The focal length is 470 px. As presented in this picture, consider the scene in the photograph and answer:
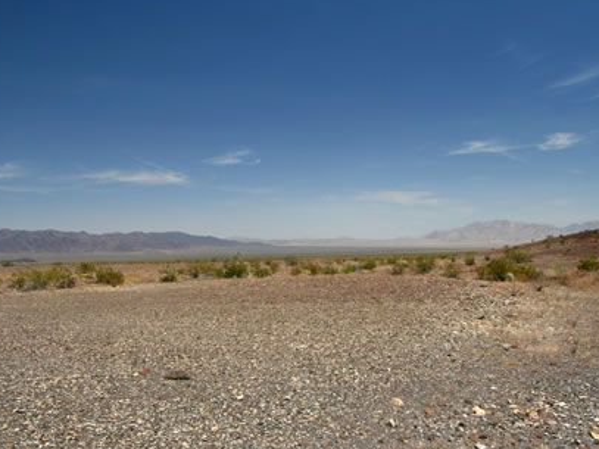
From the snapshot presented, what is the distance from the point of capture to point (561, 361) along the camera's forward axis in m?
9.62

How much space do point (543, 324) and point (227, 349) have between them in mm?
8984

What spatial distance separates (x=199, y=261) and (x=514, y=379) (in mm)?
37723

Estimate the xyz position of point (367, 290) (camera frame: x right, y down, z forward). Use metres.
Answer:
(3.10, 3.19, 21.22)

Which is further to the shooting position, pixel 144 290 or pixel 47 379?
pixel 144 290

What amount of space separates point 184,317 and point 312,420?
32.1ft

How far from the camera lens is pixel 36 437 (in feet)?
21.3

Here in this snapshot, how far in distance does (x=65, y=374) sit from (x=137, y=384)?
171 cm

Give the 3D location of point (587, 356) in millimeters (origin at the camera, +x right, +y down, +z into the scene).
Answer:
(6257, 2944, 9853)

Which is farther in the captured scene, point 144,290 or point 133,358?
point 144,290

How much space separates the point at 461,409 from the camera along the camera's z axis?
735cm

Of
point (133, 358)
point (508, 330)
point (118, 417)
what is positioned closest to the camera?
point (118, 417)

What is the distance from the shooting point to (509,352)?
10581 mm

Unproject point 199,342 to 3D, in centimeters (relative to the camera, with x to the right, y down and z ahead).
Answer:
(-261, 320, 1225)

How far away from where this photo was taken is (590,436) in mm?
6272

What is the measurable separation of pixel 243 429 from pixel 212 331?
22.5ft

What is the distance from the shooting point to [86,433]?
6.67 metres

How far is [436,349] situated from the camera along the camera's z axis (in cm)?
1104

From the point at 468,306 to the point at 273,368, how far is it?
30.4ft

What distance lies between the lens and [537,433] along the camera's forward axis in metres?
6.43

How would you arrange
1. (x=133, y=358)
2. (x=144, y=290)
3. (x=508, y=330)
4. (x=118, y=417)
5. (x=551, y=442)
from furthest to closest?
1. (x=144, y=290)
2. (x=508, y=330)
3. (x=133, y=358)
4. (x=118, y=417)
5. (x=551, y=442)

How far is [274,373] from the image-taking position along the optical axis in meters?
9.49

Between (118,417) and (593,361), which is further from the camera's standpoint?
(593,361)
